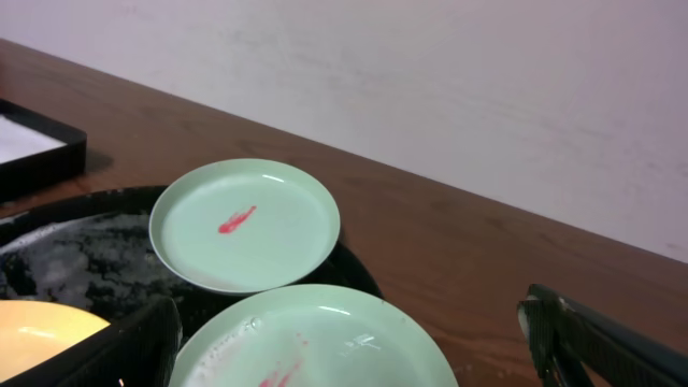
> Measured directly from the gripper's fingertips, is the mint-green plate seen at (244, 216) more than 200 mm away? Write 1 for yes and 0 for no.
1
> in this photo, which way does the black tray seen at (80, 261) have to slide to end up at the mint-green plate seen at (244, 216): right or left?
Right
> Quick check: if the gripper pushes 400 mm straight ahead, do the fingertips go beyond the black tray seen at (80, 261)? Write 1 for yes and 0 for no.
1
